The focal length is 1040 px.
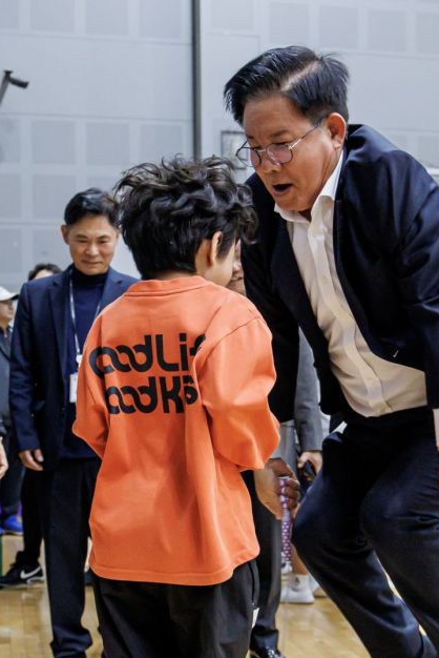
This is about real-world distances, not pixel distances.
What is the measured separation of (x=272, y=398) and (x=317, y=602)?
3027mm

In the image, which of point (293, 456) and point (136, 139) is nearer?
point (293, 456)

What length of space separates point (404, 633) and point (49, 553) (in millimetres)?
1767

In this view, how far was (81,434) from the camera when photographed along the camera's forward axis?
6.93 feet

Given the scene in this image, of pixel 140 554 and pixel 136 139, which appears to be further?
pixel 136 139

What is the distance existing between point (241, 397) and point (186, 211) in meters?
0.39

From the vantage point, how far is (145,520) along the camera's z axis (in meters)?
2.00

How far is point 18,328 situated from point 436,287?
2221mm

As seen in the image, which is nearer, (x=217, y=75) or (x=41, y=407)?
(x=41, y=407)

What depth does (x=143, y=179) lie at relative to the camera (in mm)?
2118

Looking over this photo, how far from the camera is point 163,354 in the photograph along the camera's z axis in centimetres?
202

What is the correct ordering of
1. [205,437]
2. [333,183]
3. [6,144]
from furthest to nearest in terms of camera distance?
[6,144] → [333,183] → [205,437]

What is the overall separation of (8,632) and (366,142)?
335cm

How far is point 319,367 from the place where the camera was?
259cm

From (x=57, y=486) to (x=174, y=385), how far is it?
6.47ft

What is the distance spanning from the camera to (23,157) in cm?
961

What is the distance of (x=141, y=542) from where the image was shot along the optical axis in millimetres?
2000

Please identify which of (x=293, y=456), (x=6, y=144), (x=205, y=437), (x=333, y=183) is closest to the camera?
(x=205, y=437)

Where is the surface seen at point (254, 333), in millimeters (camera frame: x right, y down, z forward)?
(69, 10, 2053)

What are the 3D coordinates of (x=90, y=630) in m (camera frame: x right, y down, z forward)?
(-0.61, 1.43, 4.93)

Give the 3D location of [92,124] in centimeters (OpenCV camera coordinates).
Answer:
(-115, -186, 973)

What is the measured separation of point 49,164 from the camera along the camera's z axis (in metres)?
9.65

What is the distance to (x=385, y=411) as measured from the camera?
2.48 m
